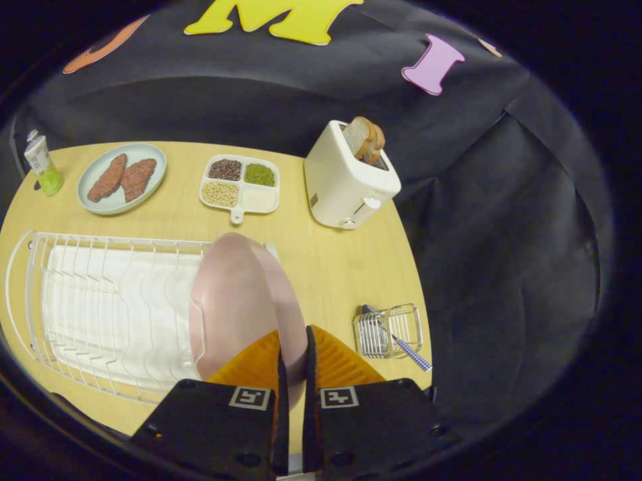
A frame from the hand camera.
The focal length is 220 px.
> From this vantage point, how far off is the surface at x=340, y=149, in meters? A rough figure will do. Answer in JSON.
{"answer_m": 0.36}
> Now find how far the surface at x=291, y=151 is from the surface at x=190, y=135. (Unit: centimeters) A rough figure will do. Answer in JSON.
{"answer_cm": 32}
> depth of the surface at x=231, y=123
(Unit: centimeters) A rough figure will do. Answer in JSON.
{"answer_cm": 46}
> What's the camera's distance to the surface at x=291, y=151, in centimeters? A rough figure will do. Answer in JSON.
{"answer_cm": 62}
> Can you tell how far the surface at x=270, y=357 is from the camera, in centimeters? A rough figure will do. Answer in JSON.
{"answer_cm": 10}
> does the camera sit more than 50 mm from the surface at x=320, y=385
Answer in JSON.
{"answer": true}
